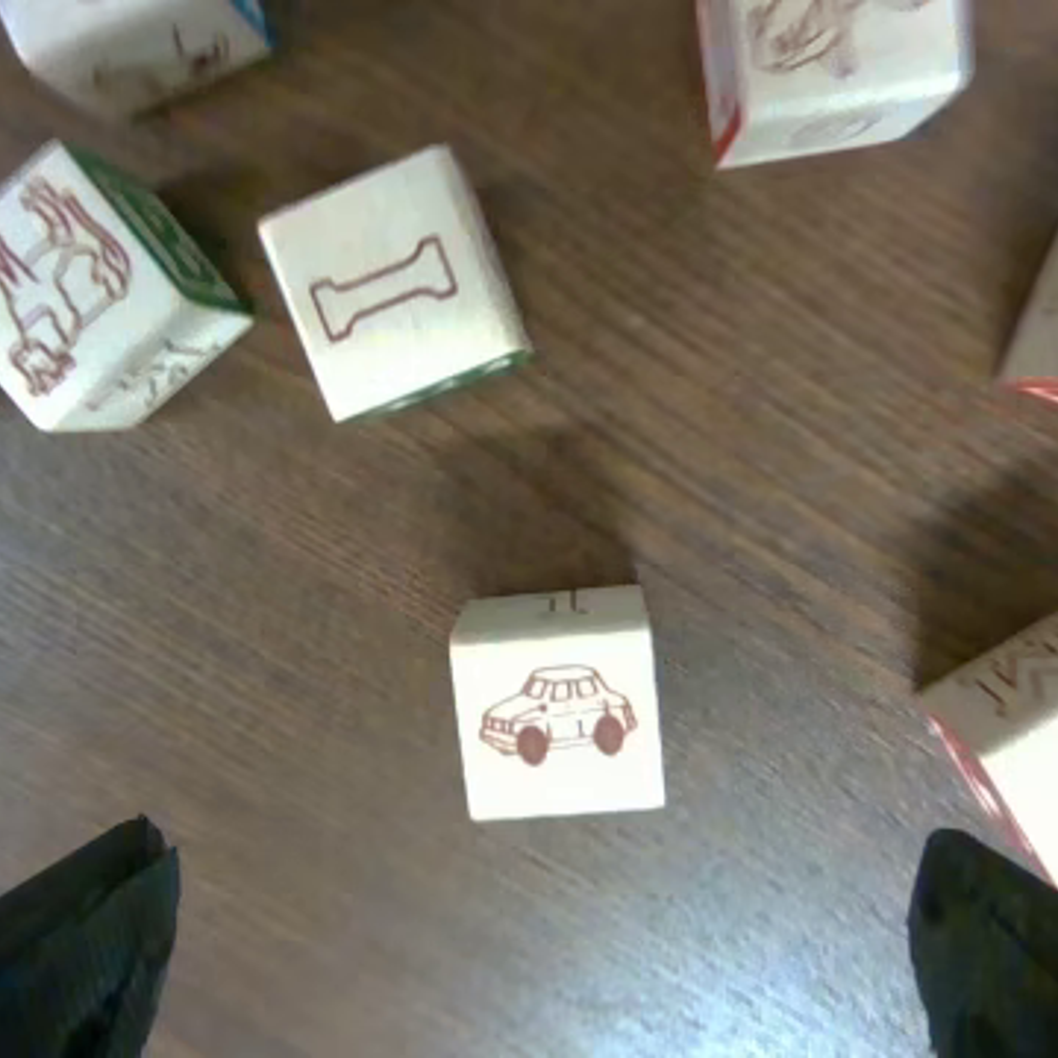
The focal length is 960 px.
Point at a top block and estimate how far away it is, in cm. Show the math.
Pixel: (124, 54)
Edges: (22, 58), (257, 58)
Size in the image = 257 - 22 = 235 px
Physical size ≈ 3.7 cm
Distance = focal length * physical size / size in the image = 960 * 3.7 / 235 = 15.1 cm
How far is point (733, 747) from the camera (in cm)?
17.9
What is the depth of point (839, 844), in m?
0.181
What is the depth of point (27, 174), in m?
0.140
